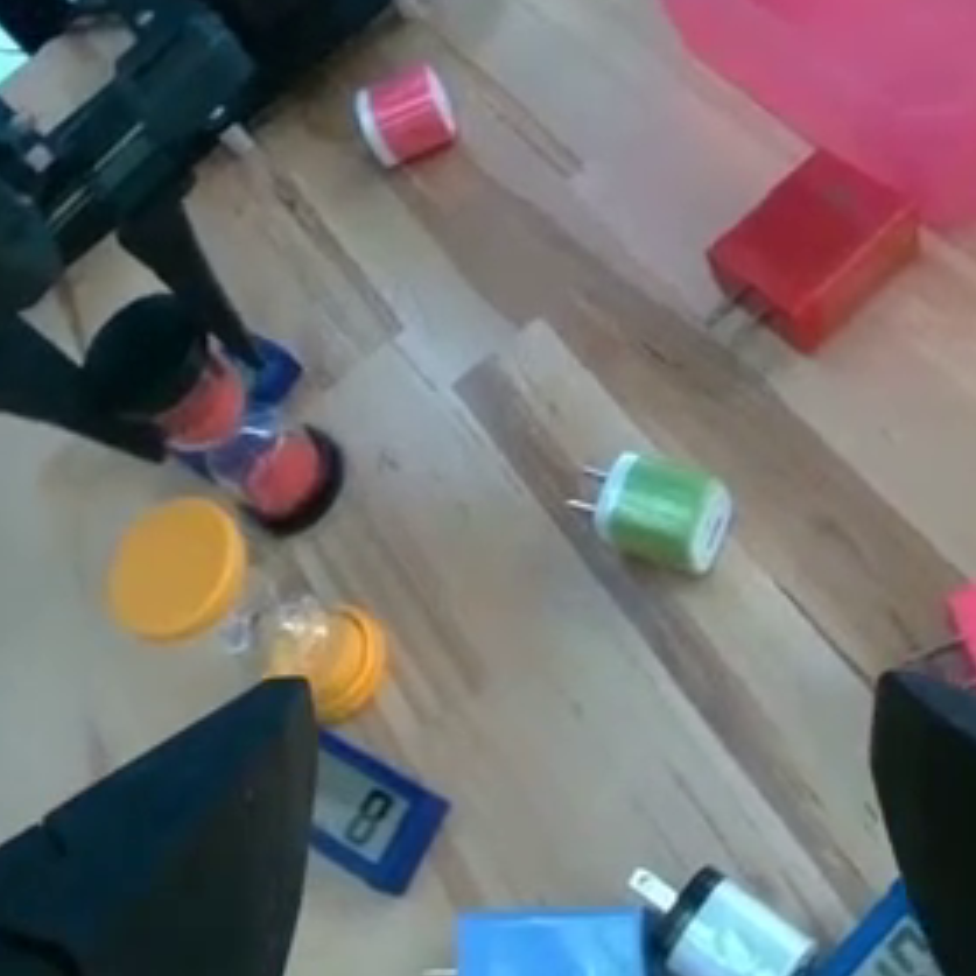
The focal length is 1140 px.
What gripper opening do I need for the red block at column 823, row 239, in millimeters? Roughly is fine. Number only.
59
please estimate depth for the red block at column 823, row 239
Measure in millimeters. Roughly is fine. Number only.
379
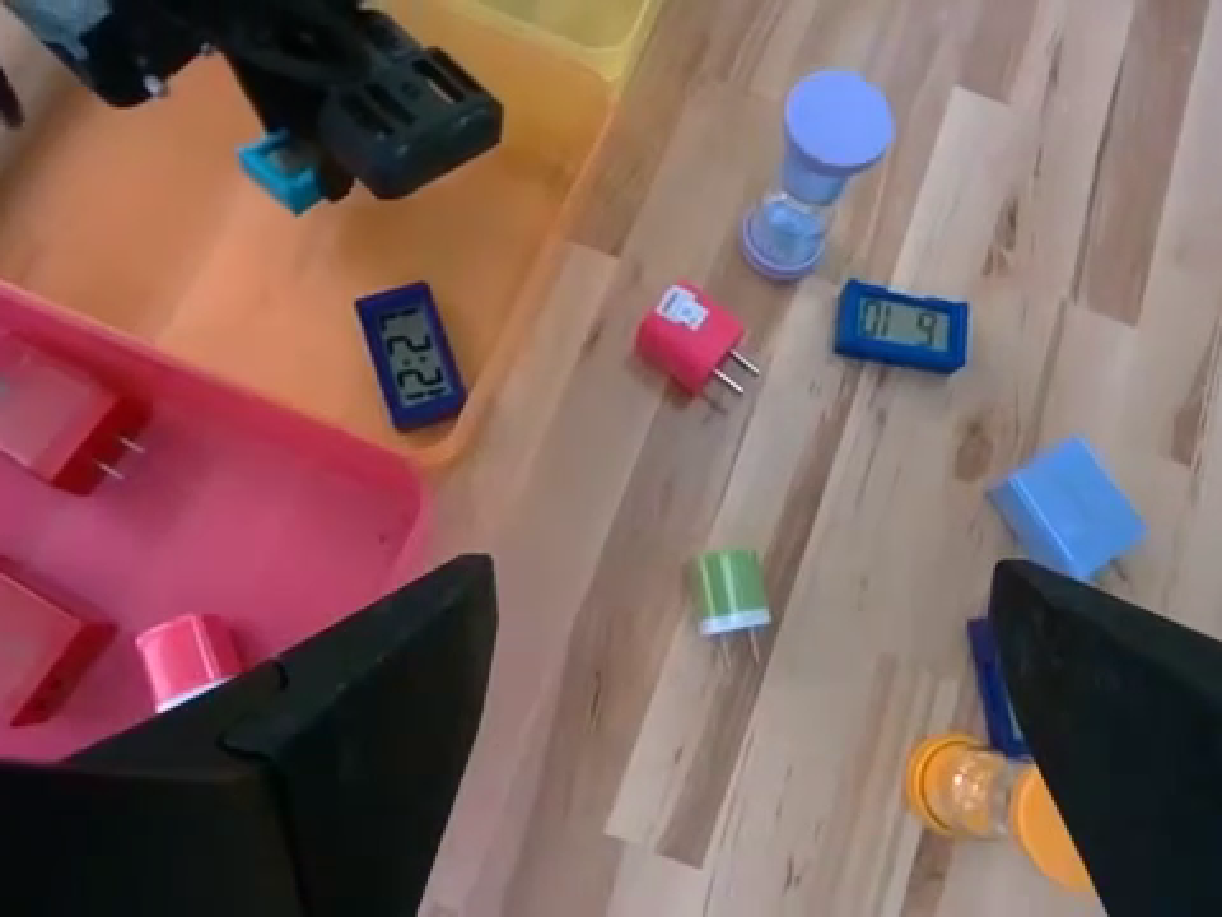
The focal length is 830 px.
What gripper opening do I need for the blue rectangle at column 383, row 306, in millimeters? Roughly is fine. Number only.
35
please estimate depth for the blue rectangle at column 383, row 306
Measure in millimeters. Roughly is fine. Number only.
371
